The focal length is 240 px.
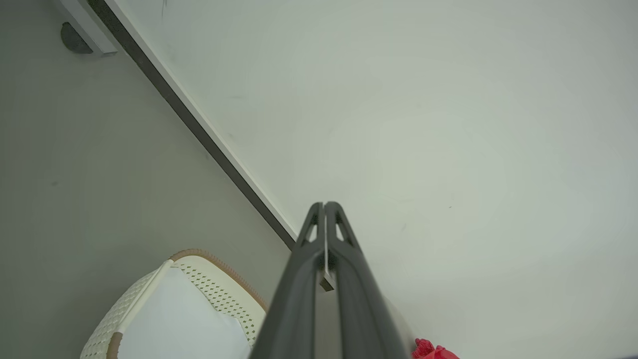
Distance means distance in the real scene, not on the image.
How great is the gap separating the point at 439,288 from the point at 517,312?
15.59 inches

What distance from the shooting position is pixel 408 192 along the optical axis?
0.768m

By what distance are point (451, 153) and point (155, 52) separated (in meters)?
0.852

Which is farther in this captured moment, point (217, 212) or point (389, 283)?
point (389, 283)

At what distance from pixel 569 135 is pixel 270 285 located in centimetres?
95.8

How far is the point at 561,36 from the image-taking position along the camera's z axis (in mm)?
510

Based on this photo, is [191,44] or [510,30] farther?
[191,44]

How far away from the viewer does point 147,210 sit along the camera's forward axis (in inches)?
20.74

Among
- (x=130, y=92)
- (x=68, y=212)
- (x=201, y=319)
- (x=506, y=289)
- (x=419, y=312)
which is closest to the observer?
(x=68, y=212)

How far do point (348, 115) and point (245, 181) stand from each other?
384 mm

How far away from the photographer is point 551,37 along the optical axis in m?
0.515

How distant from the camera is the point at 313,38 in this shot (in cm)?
57.4

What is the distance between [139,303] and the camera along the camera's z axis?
0.300 m

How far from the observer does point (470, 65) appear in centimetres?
56.8

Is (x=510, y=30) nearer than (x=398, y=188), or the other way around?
(x=510, y=30)

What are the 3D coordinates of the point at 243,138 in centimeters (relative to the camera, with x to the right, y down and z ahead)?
(-22.9, -15.6, 72.7)

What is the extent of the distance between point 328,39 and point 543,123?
1.958 feet

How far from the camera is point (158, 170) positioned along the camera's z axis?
58.6 centimetres

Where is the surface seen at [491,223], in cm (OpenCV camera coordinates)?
(56.8, 11.1, 79.6)

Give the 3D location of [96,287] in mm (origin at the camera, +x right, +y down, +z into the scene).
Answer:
(-383, 167, 396)

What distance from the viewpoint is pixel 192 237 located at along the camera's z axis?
600 mm

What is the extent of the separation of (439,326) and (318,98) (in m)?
1.163

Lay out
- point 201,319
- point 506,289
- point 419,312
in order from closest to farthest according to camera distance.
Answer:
point 201,319
point 506,289
point 419,312
